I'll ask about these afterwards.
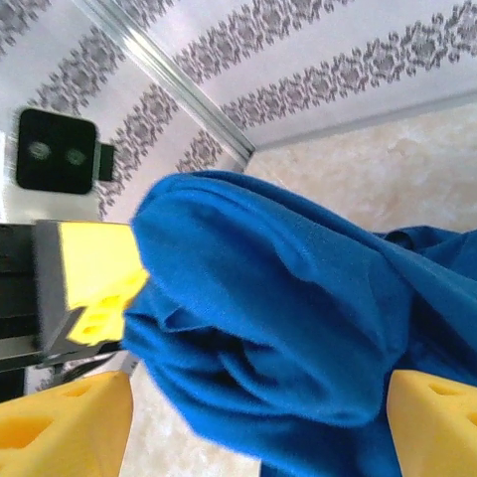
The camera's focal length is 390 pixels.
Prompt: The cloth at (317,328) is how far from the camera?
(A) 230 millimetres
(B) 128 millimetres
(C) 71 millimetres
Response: (B) 128 millimetres

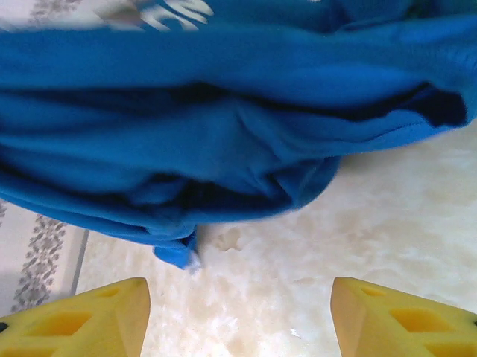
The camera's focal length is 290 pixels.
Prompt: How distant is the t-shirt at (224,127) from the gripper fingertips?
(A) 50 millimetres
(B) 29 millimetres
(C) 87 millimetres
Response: (C) 87 millimetres

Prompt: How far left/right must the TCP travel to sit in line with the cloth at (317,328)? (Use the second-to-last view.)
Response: right 19 millimetres

